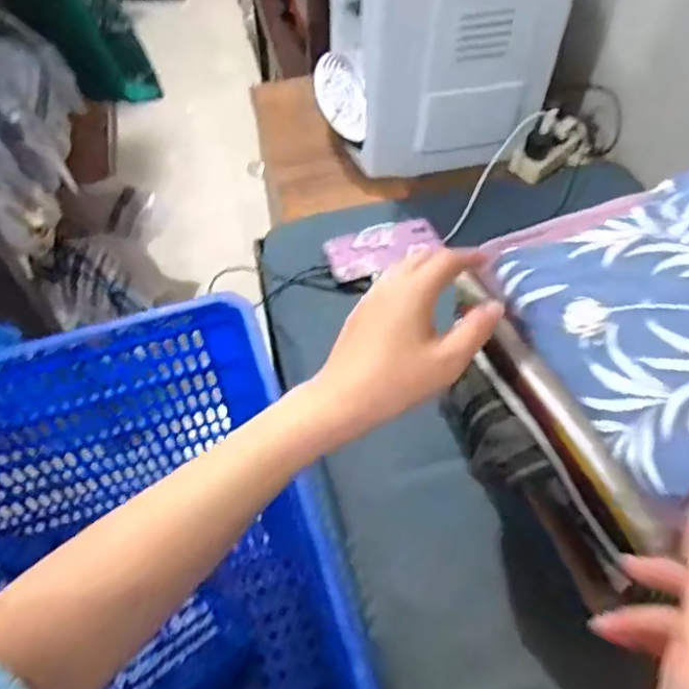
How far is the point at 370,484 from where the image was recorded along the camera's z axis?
668mm

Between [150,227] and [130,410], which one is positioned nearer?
[130,410]

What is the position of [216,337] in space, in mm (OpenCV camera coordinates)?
(-147, -11, 688)

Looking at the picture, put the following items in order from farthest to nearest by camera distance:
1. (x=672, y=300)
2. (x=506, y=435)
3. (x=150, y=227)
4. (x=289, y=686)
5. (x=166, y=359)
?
(x=150, y=227)
(x=289, y=686)
(x=166, y=359)
(x=506, y=435)
(x=672, y=300)

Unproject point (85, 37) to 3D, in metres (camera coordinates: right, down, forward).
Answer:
(-0.516, -0.614, 1.130)

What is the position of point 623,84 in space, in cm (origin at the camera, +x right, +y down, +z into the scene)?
(44.3, -41.4, 92.8)

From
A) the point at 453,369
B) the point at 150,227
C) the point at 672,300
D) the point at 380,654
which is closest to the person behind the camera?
the point at 453,369

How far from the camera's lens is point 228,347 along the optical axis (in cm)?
70.2

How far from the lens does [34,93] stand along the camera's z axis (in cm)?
110.0

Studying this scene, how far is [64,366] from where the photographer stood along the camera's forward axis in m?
0.64

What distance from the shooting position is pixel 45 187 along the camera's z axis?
3.594 ft

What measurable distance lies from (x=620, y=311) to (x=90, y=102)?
1.19 meters

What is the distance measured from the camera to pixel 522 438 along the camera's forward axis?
0.52m

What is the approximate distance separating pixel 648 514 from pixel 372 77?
679mm

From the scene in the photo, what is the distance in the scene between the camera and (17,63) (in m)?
1.08

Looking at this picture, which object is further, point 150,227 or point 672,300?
point 150,227

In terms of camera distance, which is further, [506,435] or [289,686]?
[289,686]

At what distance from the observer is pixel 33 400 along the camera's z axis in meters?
0.67

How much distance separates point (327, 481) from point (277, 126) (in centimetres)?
68.4

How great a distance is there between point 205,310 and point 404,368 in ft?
1.11

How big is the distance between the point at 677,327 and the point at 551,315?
0.08 metres

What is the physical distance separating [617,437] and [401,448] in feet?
1.02

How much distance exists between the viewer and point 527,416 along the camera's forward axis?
1.672 feet
